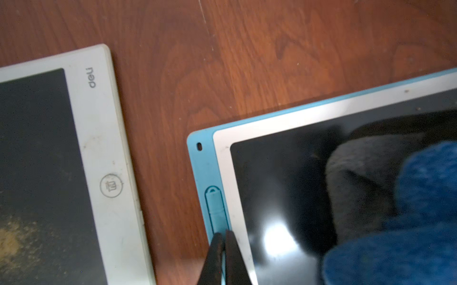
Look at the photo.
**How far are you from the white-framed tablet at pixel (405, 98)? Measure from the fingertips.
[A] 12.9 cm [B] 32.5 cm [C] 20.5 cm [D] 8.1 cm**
A

